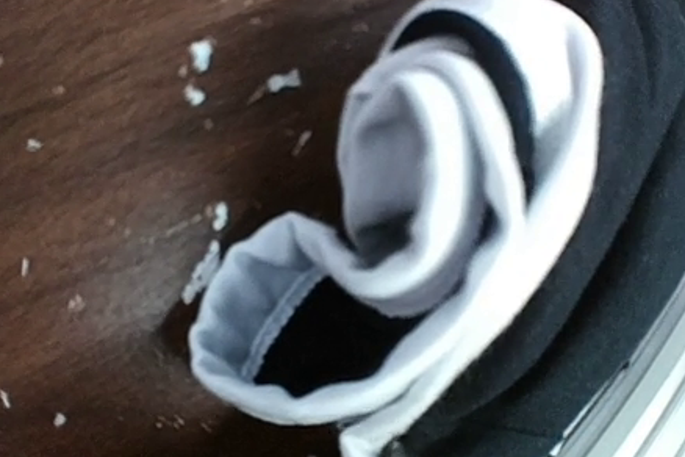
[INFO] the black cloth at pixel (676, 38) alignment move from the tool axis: 8.1 cm to the right and 7.2 cm up
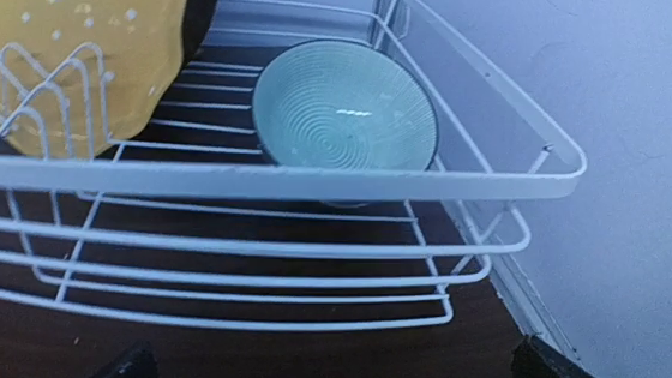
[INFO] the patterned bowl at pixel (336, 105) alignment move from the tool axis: 0.3 cm to the right and 1.0 cm up
